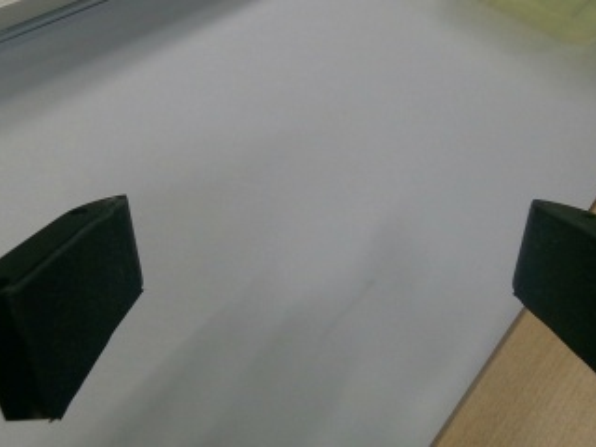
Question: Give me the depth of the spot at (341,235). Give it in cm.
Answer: Around 15.5 cm

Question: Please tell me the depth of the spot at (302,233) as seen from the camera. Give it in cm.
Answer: Around 15.4 cm

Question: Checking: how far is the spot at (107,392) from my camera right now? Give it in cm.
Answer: Around 12.0 cm

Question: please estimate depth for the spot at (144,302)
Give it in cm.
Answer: Around 13.5 cm

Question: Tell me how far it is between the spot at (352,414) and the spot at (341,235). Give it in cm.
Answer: Around 6.3 cm

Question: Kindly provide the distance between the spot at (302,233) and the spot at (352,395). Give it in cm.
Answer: Around 6.0 cm

